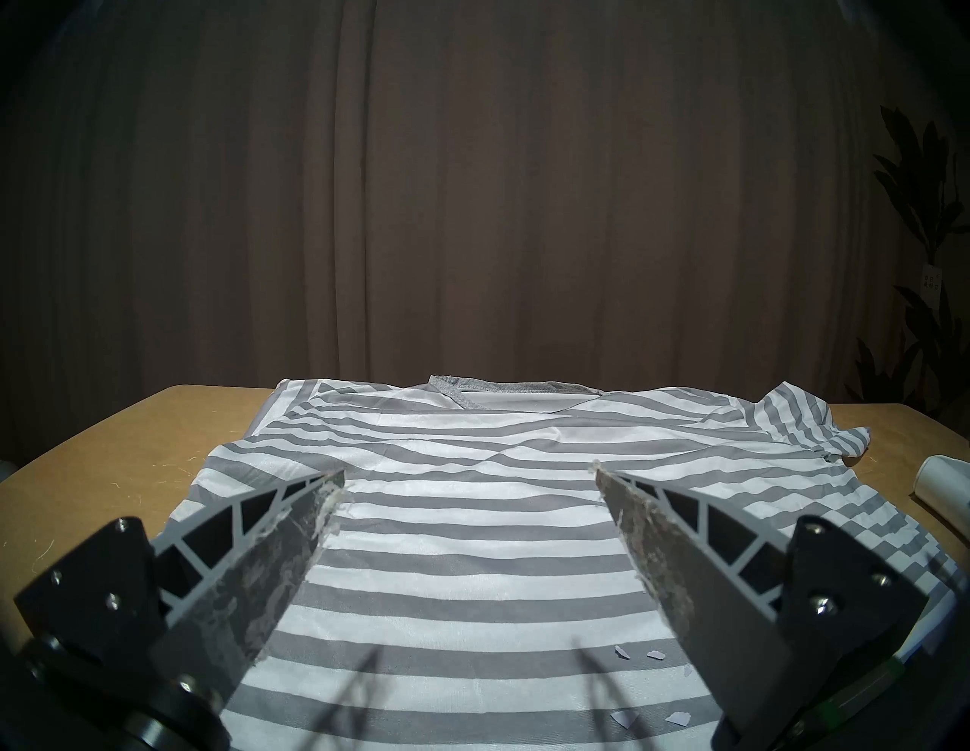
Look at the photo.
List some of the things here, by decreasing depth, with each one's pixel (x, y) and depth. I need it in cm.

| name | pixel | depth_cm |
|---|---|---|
| brown curtain | [608, 195] | 94.7 |
| striped shirt | [477, 588] | 18.4 |

